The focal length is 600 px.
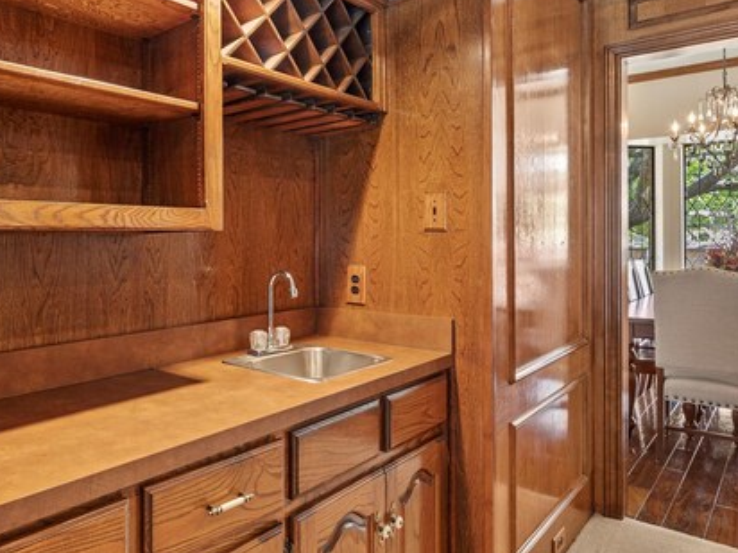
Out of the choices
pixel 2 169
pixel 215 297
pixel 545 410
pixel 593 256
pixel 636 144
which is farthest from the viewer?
pixel 636 144

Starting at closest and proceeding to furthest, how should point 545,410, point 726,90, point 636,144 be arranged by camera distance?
1. point 545,410
2. point 726,90
3. point 636,144

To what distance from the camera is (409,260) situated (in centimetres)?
213

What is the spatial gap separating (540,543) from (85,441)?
1.84 meters

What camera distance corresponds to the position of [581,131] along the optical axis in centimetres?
272

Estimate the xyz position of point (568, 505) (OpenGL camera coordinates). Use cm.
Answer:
(80, -93, -264)

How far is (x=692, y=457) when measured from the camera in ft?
12.0

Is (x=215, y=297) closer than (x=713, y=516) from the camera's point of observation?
Yes

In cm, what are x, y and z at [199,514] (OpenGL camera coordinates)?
(-33, -46, -116)

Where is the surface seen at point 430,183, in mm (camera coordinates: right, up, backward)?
(203, 321, -2063)

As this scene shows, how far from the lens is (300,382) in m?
1.60

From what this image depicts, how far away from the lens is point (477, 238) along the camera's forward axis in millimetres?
1966

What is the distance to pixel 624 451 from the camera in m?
2.94

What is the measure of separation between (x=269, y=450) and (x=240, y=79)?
1023 millimetres

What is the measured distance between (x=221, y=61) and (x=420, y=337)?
1.13 m

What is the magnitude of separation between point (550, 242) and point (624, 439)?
3.64 feet

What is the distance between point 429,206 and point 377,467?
87cm

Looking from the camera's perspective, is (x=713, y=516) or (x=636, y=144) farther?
(x=636, y=144)

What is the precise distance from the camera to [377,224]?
222 cm

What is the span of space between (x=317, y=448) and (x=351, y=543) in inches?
11.8

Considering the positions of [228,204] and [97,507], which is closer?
[97,507]

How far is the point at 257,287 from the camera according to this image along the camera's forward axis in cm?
212

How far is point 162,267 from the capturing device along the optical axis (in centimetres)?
177
